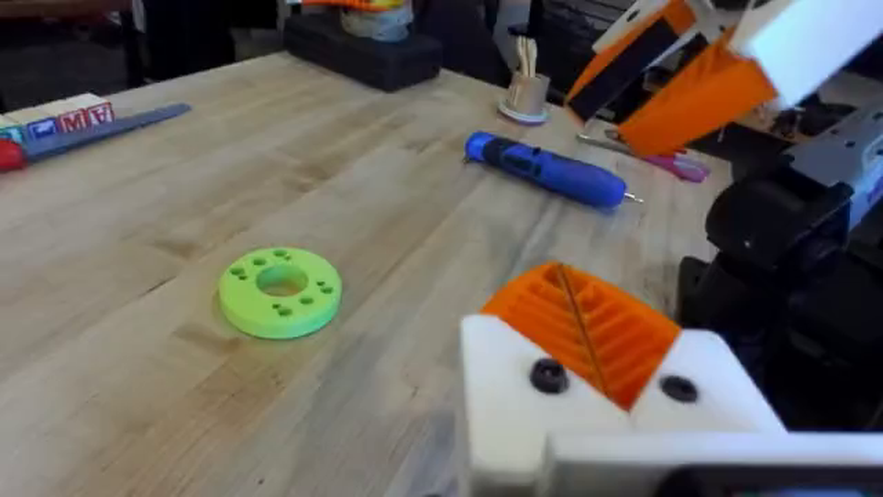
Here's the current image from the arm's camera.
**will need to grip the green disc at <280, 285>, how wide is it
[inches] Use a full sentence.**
To fit around the green disc at <280, 285>, the fingers should spread 3.4 inches.

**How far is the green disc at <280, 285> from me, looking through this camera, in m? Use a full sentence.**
Measured from the camera, the green disc at <280, 285> is 0.395 meters away.

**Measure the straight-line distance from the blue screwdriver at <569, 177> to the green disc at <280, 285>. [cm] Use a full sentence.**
The distance separating the blue screwdriver at <569, 177> and the green disc at <280, 285> is roughly 36.7 centimeters.

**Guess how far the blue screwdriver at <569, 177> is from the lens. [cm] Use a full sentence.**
The distance between the lens and the blue screwdriver at <569, 177> is 60.1 centimeters.

